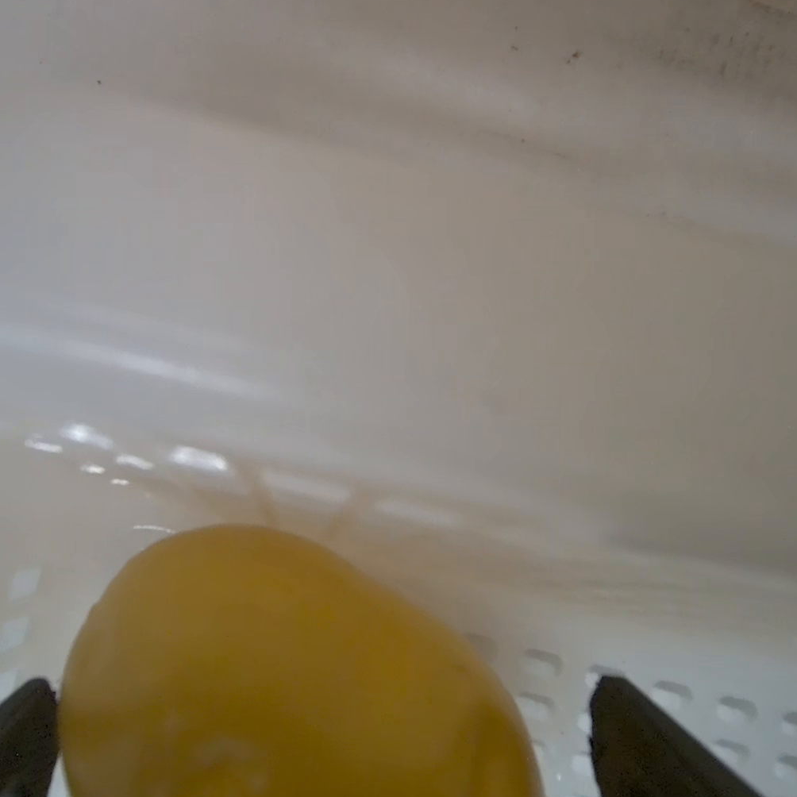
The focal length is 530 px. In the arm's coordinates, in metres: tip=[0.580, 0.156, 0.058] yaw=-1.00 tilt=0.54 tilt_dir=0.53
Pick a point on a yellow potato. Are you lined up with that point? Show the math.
Yellow potato: pixel (238, 785)
Going straight down, the gripper lands at: (318, 711)
Error right in the picture: about -0.012 m
Error up in the picture: about -0.002 m
Picture right, in the arm's axes = (cos(yaw), sin(yaw)) = (cos(-1.00), sin(-1.00)) = (0.540, -0.841)
Picture up, in the arm's axes = (-sin(yaw), cos(yaw)) = (0.841, 0.540)
Move = error right * picture right + error up * picture up = -0.012 * (0.540, -0.841) + (-0.002) * (0.841, 0.540) = (-0.008, 0.009) m
New position = tip + move = (0.580, 0.156) + (-0.008, 0.009) = (0.572, 0.165) m
Distance to move = sqrt((-0.008)^2 + 0.009^2) = 0.012 m
Lined up (within 0.02 m)? 0.012 < 0.02, so yes
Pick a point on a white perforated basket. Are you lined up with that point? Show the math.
White perforated basket: pixel (43, 256)
Going straight down, the gripper lands at: (318, 711)
Error right in the picture: about -0.070 m
Error up in the picture: about 0.091 m
Picture right, in the arm's axes = (cos(yaw), sin(yaw)) = (cos(-1.00), sin(-1.00)) = (0.540, -0.841)
Picture up, in the arm's axes = (-sin(yaw), cos(yaw)) = (0.841, 0.540)
Move = error right * picture right + error up * picture up = -0.070 * (0.540, -0.841) + 0.091 * (0.841, 0.540) = (0.039, 0.108) m
New position = tip + move = (0.580, 0.156) + (0.039, 0.108) = (0.619, 0.264) m
Distance to move = sqrt(0.039^2 + 0.108^2) = 0.115 m
Lined up (within 0.02 m)? 0.115 >= 0.02, so no
